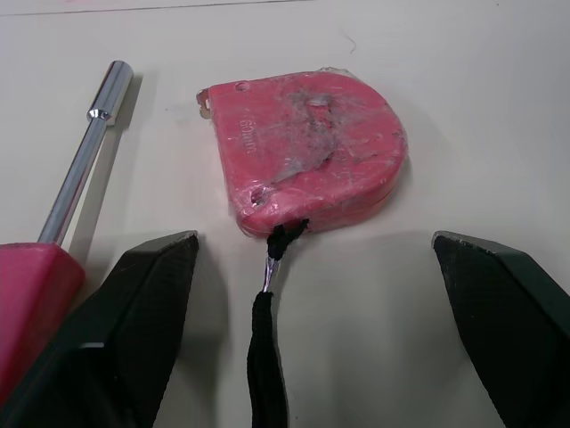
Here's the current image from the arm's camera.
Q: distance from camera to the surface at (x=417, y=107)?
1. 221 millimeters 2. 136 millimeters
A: 2. 136 millimeters
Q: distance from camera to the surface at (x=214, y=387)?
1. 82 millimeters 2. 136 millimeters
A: 1. 82 millimeters
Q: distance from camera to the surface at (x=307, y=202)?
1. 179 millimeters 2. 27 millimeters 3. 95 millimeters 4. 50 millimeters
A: 3. 95 millimeters
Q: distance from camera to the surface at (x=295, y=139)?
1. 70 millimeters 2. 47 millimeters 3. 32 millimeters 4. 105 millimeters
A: 4. 105 millimeters
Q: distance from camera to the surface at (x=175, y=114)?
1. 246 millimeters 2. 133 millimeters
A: 2. 133 millimeters
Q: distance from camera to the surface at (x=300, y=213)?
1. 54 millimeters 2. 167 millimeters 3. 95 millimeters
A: 3. 95 millimeters
